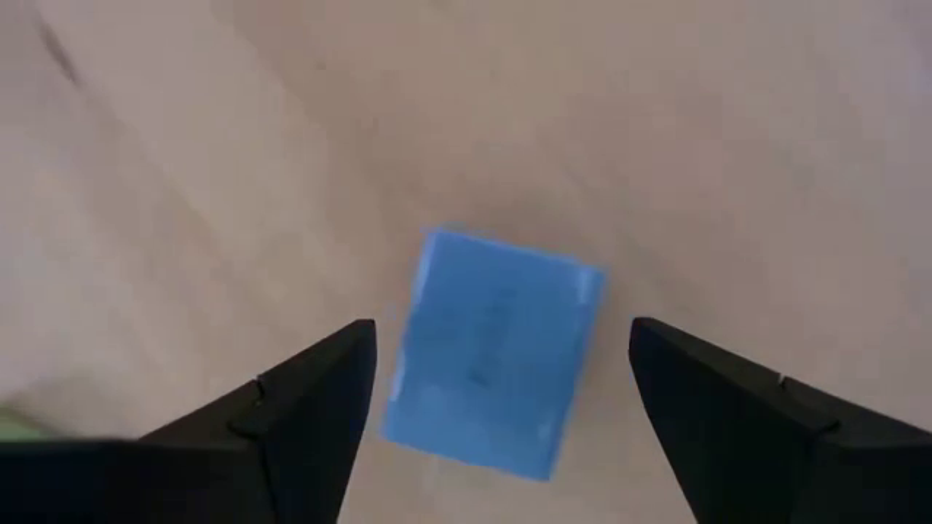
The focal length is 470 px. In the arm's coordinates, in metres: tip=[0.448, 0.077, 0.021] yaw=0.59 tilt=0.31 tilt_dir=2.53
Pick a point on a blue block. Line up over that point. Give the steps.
Blue block: pixel (495, 350)
Where the gripper would land: (510, 338)
Offset right in the image ≈ -0.004 m
Offset up in the image ≈ -0.002 m
Image right, in the arm's axes = (cos(yaw), sin(yaw)) = (cos(0.59), sin(0.59)) = (0.831, 0.556)
Image up, in the arm's axes = (-sin(yaw), cos(yaw)) = (-0.556, 0.831)
Move = offset right × image right + offset up × image up = -0.004 × (0.831, 0.556) + (-0.002) × (-0.556, 0.831) = (-0.002, -0.004) m
Target = tip + move = (0.448, 0.077) + (-0.002, -0.004) = (0.446, 0.073) m
Length of the move = √((-0.002)² + (-0.004)²) = 0.004 m
Lined up before the move (within 0.02 m)? 0.004 < 0.02, so yes
